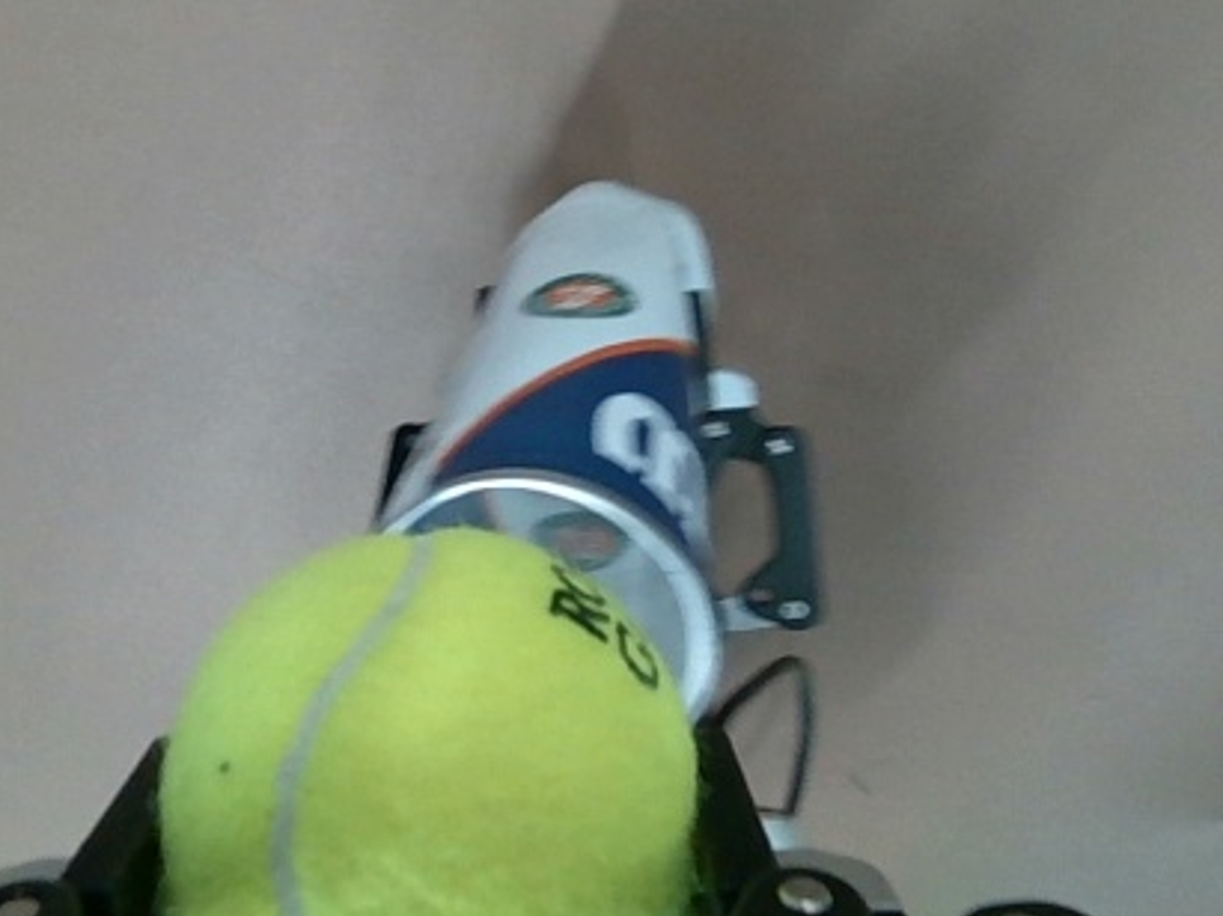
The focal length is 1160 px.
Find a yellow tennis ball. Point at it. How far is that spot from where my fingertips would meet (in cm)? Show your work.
Where the fingertips would meet: at (440, 780), depth ≈ 16.4 cm
Yellow tennis ball: at (427, 786), depth ≈ 11.2 cm
Ahead = object depth − fingertip depth = 11.2 − 16.4 = -5.2 cm
Right of the fingertips ≈ 0.2 cm
Down from the fingertips ≈ -1.8 cm
Distance = √(ahead² + right² + down²) = √((-5.2)² + 0.2² + (-1.8)²) = 5.5 cm
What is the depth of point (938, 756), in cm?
58.1
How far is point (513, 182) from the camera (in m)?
0.429
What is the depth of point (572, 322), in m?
0.275
